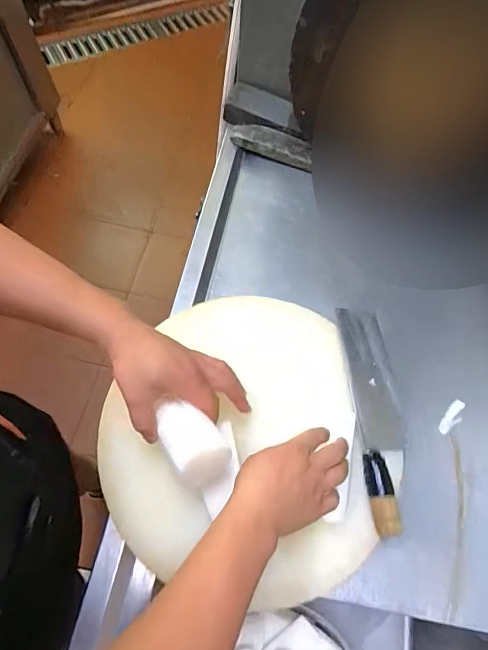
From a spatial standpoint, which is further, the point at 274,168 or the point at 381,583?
the point at 274,168

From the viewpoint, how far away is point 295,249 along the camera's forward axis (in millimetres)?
760

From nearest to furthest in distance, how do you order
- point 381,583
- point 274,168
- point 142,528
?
1. point 142,528
2. point 381,583
3. point 274,168

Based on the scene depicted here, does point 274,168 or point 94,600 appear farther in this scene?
point 274,168

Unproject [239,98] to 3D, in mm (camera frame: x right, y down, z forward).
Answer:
(-9, -448, 802)

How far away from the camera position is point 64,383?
52.94 inches

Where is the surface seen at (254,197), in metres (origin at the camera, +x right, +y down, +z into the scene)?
(0.021, -0.243, 0.768)

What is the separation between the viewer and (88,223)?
1735 mm

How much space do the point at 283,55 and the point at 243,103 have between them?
10.9 cm

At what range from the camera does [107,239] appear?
1756 mm

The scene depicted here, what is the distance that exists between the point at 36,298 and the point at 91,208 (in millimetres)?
1511

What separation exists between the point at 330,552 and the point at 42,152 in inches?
76.01

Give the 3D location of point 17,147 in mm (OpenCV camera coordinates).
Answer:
(-968, -760, 1740)

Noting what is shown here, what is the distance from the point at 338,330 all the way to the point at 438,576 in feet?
1.156

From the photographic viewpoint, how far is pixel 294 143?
78.5cm

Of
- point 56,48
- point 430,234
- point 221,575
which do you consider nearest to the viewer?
point 221,575

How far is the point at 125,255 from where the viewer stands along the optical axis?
69.07 inches

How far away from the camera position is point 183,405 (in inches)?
16.96

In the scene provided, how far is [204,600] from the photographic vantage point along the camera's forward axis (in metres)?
0.315

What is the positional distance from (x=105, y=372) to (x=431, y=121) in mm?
1176

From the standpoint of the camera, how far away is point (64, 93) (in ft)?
7.670

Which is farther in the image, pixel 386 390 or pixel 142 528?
pixel 386 390

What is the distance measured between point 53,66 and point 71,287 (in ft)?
8.138
